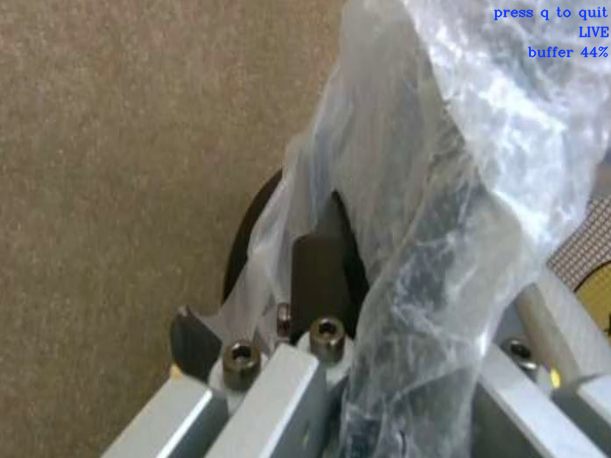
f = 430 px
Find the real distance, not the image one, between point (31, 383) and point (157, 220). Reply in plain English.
distance from point (31, 383) to point (157, 220) is roughly 5.0 in
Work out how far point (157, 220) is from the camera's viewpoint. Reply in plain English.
Point (157, 220) lies at roughly 14.4 in from the camera.
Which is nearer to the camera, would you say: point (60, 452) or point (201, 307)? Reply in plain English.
Between point (201, 307) and point (60, 452), the nearer to the camera turns out to be point (60, 452).
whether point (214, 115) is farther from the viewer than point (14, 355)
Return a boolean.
true
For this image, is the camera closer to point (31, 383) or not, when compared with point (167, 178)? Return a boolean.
true
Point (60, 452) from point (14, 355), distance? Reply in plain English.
The actual distance between point (60, 452) and point (14, 355) is close to 2.4 in.
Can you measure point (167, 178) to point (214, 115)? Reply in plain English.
As the crow flies, point (167, 178) to point (214, 115) is 2.5 in.
